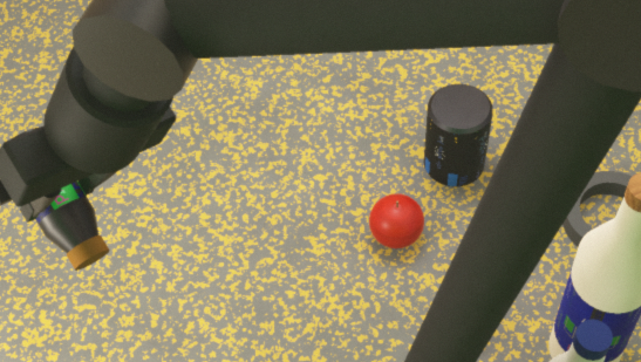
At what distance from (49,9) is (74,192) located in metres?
0.722

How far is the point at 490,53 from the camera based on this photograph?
134.5cm

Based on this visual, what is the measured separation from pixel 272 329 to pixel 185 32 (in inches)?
25.42

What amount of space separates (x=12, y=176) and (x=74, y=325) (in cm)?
50.8

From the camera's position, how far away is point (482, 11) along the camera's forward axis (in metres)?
0.448

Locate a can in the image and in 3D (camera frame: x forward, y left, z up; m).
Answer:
(457, 134), at (1.135, -0.153, 0.052)

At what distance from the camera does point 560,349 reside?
1052mm

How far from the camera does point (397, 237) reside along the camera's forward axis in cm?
113.4

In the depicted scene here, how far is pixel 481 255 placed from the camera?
2.010 ft

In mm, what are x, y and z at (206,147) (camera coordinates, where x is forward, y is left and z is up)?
(1272, 142, 42)

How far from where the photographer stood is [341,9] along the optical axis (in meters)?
0.477

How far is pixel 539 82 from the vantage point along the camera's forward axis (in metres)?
0.501

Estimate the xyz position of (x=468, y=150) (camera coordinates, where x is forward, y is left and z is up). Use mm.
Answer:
(1160, -169, 35)

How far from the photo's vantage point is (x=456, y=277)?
65.3cm
